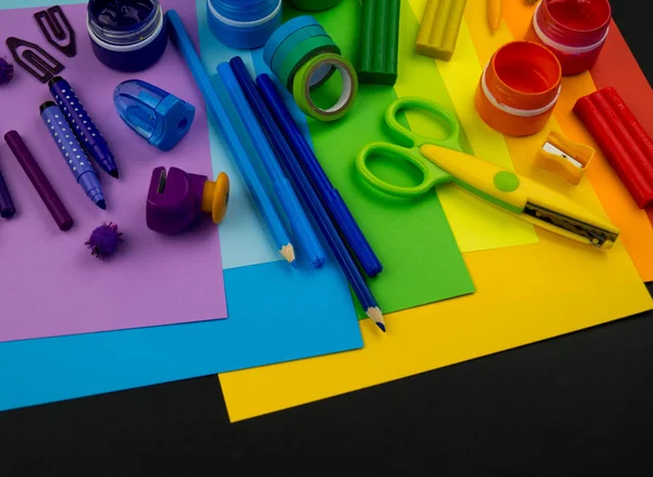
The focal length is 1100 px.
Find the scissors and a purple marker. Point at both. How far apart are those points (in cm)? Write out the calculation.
Scissors: pixel (478, 178), depth ~ 62.1 cm
Purple marker: pixel (72, 153), depth ~ 61.7 cm
Offset across the image ~ 22.8 cm
Depth offset = 62.1 - 61.7 = 0.4 cm
Total distance = sqrt(offset across the image**2 + depth offset**2) = sqrt(22.8**2 + 0.4**2) = 22.8 cm
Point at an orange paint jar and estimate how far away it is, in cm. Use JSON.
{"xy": [519, 88], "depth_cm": 66.6}
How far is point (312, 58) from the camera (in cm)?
62.9
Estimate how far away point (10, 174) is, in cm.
62.5
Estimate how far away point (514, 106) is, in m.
0.639
